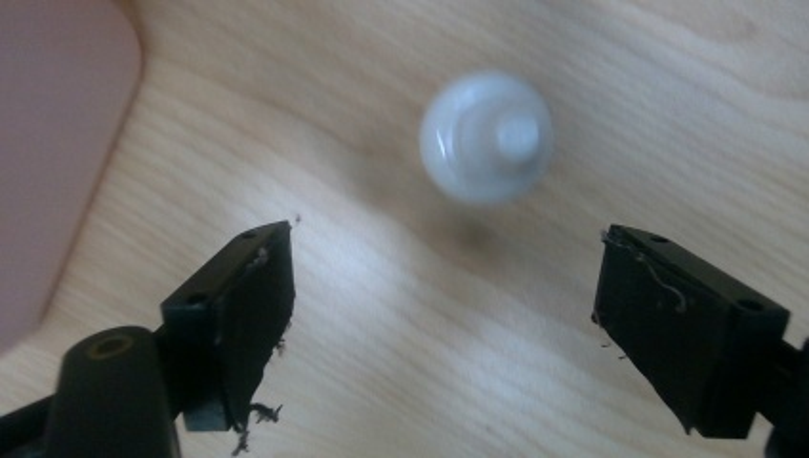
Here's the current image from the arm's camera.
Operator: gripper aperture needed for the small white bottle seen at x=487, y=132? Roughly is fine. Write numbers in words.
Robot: forty-five millimetres
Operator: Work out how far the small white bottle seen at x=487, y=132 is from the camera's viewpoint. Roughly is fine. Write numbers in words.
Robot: one hundred forty-three millimetres
